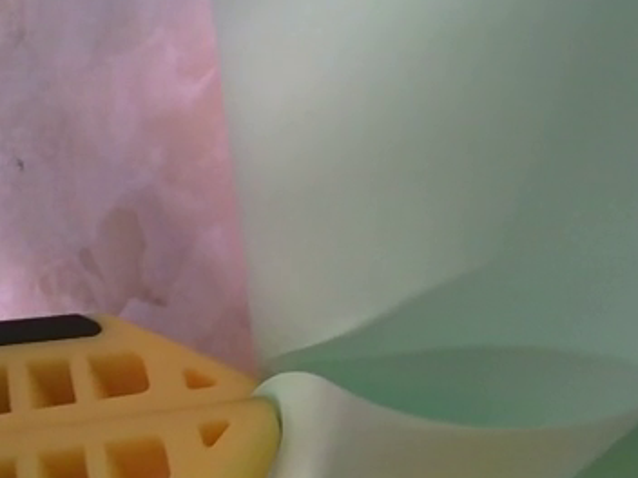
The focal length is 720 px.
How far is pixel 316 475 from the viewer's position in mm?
118

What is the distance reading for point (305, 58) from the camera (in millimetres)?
118

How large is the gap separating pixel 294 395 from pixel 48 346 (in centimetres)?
4.4

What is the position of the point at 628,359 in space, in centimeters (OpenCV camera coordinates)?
(3.7, 1.4, 8.6)

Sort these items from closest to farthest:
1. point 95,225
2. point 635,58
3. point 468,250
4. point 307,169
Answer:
point 635,58 → point 468,250 → point 307,169 → point 95,225

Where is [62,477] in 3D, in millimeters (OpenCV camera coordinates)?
(-40, 37, 106)

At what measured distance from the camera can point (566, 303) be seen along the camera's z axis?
9.1 centimetres

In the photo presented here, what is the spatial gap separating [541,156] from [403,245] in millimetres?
26

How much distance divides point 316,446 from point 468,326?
0.035m

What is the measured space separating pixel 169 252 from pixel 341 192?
0.192 feet

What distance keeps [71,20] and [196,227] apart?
0.226 feet

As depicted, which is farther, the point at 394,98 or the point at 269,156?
the point at 269,156

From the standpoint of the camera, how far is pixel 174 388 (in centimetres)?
12.0

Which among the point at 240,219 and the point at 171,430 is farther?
the point at 240,219

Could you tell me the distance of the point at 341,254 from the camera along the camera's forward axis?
0.120 m

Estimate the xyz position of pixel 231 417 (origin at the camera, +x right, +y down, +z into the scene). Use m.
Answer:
(-0.015, 0.030, 0.118)

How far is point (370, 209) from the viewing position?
0.371 ft

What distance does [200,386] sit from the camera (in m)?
0.124

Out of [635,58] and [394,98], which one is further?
[394,98]

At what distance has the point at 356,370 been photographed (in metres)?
0.122

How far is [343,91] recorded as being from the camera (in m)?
0.113

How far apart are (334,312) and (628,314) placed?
1.99 inches

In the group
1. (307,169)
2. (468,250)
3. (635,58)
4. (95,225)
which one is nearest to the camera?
(635,58)
